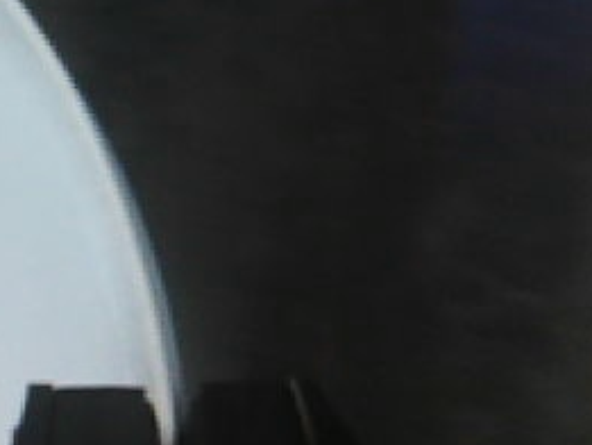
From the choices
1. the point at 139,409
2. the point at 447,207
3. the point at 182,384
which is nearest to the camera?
the point at 139,409

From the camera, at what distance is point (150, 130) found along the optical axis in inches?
11.26

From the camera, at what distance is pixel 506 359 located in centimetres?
26.9

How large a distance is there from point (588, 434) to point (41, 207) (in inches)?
6.18

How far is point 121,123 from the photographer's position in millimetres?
287

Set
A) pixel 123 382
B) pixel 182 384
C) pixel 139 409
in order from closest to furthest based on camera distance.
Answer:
pixel 139 409
pixel 123 382
pixel 182 384

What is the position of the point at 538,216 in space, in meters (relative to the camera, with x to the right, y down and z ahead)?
(0.058, -0.002, 0.282)

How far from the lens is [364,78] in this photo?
11.52 inches

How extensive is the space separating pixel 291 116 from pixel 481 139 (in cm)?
4.7

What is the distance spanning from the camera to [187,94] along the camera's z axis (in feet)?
0.95

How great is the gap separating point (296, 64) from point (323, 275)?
0.06 metres

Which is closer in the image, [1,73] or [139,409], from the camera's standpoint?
[139,409]

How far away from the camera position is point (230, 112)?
0.29m

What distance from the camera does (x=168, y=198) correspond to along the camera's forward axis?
0.917 ft

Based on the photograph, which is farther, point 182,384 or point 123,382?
point 182,384

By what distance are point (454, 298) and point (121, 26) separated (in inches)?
4.33

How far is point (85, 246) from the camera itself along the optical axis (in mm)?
148

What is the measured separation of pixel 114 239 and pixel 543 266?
0.509 ft

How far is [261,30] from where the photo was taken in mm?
296

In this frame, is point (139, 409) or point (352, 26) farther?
point (352, 26)

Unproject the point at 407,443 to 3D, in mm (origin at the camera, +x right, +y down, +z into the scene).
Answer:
(24, 49, 259)

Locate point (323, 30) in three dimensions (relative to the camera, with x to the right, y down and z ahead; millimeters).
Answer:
(7, -50, 296)

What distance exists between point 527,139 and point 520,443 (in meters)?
0.07
